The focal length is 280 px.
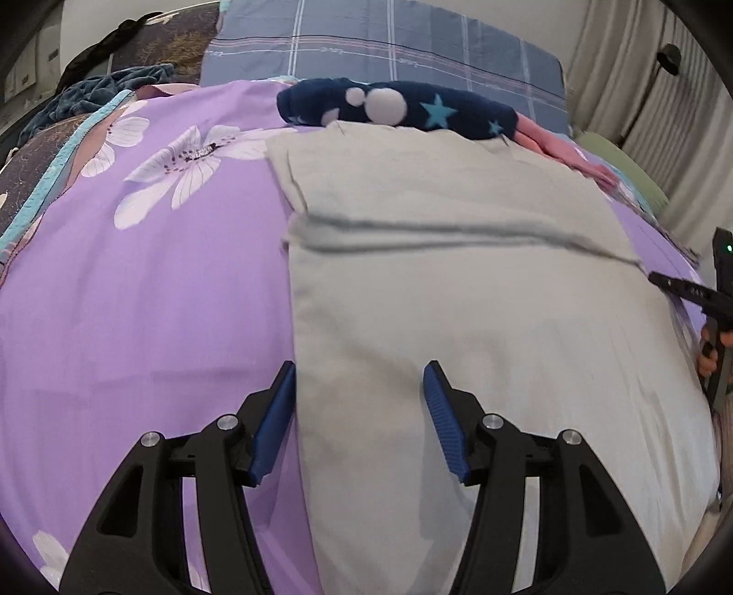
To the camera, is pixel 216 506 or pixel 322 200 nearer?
pixel 216 506

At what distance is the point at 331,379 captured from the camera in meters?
0.116

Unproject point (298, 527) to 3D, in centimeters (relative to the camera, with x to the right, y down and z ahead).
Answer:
(-2.5, 8.7, 7.9)

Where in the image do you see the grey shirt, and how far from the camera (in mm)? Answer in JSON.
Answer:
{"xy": [458, 284], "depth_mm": 155}

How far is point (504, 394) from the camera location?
117 mm

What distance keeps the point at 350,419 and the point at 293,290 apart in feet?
0.221

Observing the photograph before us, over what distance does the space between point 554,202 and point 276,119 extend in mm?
440

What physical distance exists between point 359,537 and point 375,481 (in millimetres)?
25

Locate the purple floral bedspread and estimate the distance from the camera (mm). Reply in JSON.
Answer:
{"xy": [151, 284], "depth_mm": 142}

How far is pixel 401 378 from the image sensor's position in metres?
0.118

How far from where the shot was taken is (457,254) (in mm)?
171

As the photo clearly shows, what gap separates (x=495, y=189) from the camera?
0.784 feet

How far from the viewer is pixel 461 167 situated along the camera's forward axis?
25.4 centimetres

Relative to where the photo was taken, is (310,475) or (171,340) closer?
(310,475)

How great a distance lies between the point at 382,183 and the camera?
0.208 m

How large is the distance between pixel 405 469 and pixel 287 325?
0.273 ft

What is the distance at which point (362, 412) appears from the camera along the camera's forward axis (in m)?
0.109

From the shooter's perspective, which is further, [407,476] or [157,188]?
[157,188]

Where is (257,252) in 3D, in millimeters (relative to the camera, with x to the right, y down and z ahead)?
(-63, -27, 157)
